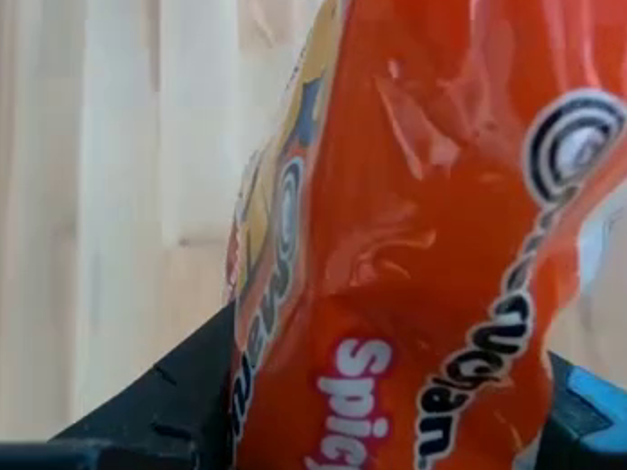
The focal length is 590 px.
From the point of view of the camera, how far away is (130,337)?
26.7cm

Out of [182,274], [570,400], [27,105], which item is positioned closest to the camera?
[570,400]

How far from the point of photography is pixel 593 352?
21.5cm

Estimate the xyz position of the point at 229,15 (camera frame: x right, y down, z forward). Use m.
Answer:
(-0.042, -0.110, 0.292)

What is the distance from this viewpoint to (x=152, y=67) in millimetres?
298

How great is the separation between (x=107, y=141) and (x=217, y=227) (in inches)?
3.15

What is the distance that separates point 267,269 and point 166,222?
223 mm

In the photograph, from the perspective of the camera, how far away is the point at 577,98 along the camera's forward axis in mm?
42

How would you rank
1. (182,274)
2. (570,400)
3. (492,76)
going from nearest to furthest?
(492,76), (570,400), (182,274)

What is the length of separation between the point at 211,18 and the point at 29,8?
0.120 m

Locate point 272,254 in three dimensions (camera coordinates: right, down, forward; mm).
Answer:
(-4, 2, 61)

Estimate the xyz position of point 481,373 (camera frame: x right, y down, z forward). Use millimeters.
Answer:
(15, 12, 52)

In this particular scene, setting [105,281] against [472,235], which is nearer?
[472,235]

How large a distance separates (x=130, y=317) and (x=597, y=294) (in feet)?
0.646

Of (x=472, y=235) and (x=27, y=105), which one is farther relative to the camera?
(x=27, y=105)

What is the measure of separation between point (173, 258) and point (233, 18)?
0.123m

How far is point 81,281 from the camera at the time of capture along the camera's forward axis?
0.281 m

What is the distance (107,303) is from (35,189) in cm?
7.8

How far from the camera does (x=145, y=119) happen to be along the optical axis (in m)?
0.292

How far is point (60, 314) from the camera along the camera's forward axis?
0.280 m

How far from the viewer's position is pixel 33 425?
27.0 cm

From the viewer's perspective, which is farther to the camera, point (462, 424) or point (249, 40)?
point (249, 40)

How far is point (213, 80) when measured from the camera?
0.939 ft
